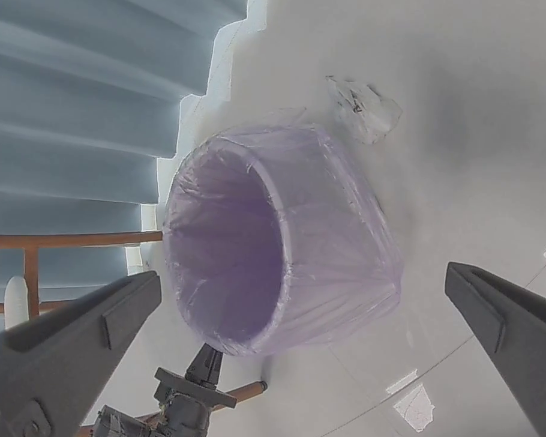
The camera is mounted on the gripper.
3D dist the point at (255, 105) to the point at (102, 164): 0.48 m
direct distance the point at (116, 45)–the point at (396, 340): 0.75 m
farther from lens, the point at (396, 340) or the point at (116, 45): the point at (116, 45)
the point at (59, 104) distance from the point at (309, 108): 0.57 m
